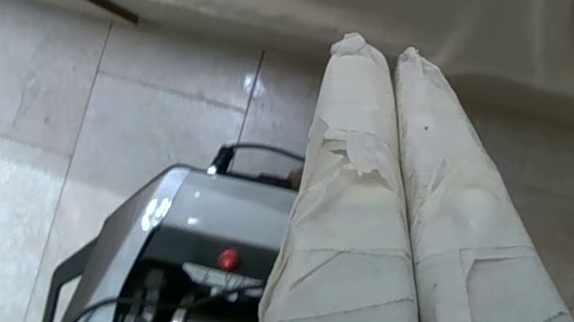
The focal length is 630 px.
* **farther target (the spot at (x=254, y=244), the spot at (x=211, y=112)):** the spot at (x=211, y=112)
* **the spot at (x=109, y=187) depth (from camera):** 4.3 ft
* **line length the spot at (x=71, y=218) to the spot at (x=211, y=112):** 1.2 ft
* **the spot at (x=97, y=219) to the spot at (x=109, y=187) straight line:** 0.2 ft
